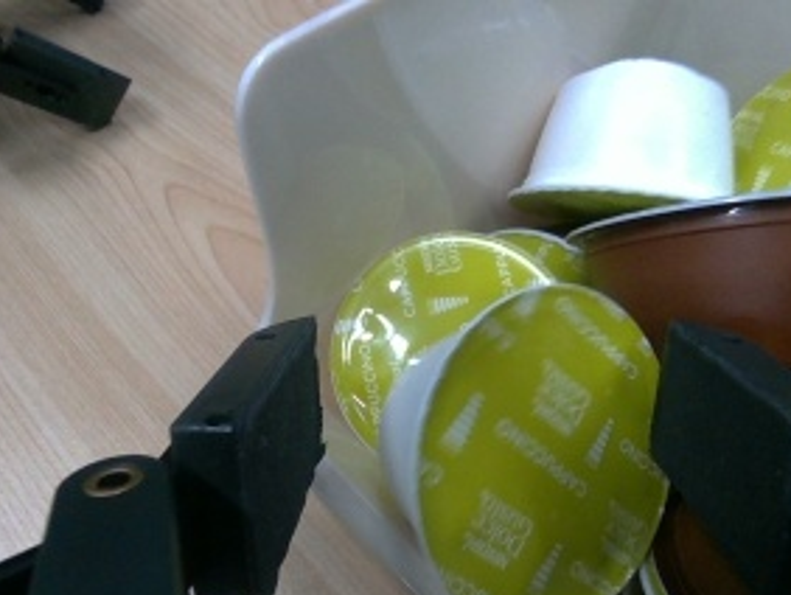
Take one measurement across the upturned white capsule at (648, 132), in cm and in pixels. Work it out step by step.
Physical size: about 4.1 cm
Opposite edges: (537, 152), (730, 118)
Size in pixels = sqrt((730 - 537)^2 + (152 - 118)^2) = 196 px
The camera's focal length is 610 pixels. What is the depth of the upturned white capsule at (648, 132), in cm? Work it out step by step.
Depth = focal length * physical size / size in pixels = 610 * 4.1 / 196 = 12.8 cm
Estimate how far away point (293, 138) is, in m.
0.10
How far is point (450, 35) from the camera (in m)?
0.11
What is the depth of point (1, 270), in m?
0.20
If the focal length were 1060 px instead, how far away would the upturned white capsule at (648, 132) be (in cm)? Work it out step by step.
Depth = focal length * physical size / size in pixels = 1060 * 4.1 / 196 = 22.2 cm
